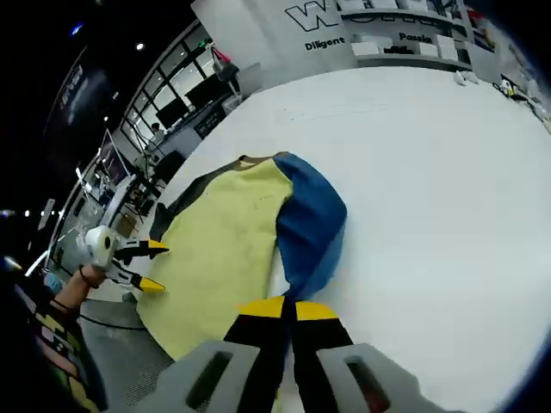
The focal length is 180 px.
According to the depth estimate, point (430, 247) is 149 mm from the camera.
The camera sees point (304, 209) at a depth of 225 mm.
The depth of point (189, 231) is 331 mm.
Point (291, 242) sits 209 mm from the camera.
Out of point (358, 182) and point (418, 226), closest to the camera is point (418, 226).
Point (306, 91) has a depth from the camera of 604 mm.
